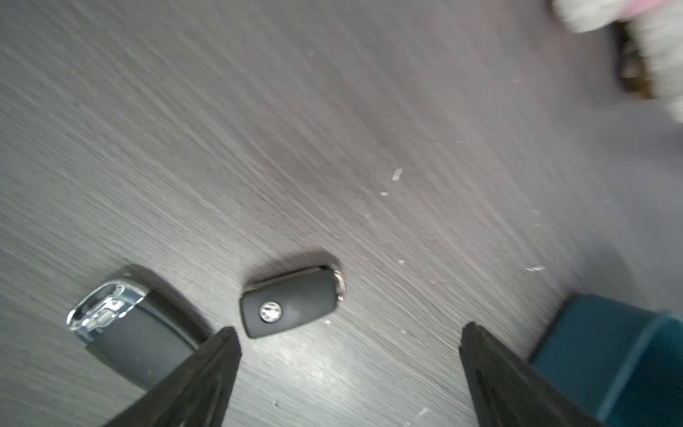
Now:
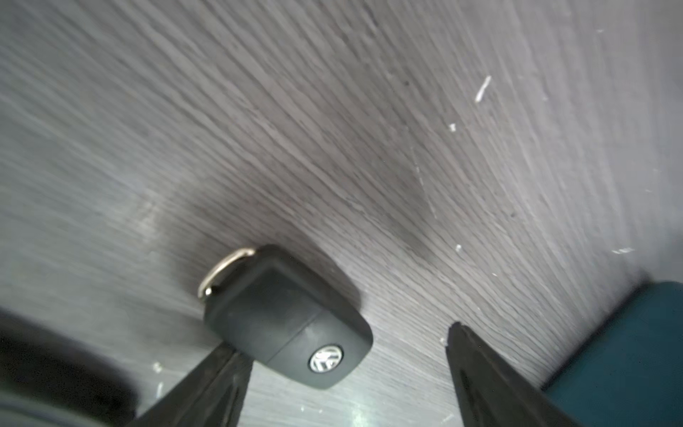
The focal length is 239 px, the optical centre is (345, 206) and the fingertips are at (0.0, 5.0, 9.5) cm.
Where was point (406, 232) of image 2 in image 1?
[365, 251]
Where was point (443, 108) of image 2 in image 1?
[376, 185]
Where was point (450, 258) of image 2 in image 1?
[398, 269]
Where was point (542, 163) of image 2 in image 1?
[444, 209]
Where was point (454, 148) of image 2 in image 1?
[387, 204]
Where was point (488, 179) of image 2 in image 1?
[412, 219]
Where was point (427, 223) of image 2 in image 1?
[378, 246]
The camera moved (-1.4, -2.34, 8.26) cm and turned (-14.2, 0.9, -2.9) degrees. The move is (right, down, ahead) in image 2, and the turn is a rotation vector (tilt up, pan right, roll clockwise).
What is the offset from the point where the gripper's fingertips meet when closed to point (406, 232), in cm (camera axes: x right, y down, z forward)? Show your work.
Same point in image 1: (365, 251)
Lens distortion: small
Corrected for the turn = (365, 251) rotated by (14.2, -0.9, 2.9) degrees = (360, 192)
Shift in x = 360 - 406 = -46 px
Pixels from centre = 360 - 345 = 15 px
Depth = (focal length * move right - pixels from centre * move ahead) / shift = (239 * (-1.4) - 15 * 8.26) / (-46) = (-334.6 - 123.9) / (-46) = -458.5 / (-46) = 10.0 cm
Right of the camera = (x - centre x) * depth / focal length = (406 - 345) * 10.0 / 239 = 2.6 cm
Down from the camera = (y - centre y) * depth / focal length = (232 - 206) * 10.0 / 239 = 1.1 cm
From the fingertips = (right, down, depth) - fingertips = (2.6, 1.1, 10.0) - (0.0, 5.0, 9.5) = (2.6, -3.9, 0.5) cm
Between the fingers? no
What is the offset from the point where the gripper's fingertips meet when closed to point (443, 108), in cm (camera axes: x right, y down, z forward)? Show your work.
Same point in image 1: (376, 185)
Lens distortion: small
Corrected for the turn = (376, 185) rotated by (14.2, -0.9, 2.9) degrees = (376, 124)
Shift in x = 376 - 443 = -67 px
Pixels from centre = 376 - 345 = 31 px
Depth = (focal length * move right - pixels from centre * move ahead) / shift = (239 * (-1.4) - 31 * 8.26) / (-67) = (-334.6 - 256.06) / (-67) = -590.66 / (-67) = 8.8 cm
Right of the camera ≈ 3.6 cm
Down from the camera ≈ -3.4 cm
From the fingertips = (right, down, depth) - fingertips = (3.6, -3.4, 8.8) - (0.0, 5.0, 9.5) = (3.6, -8.4, -0.7) cm
Between the fingers? no
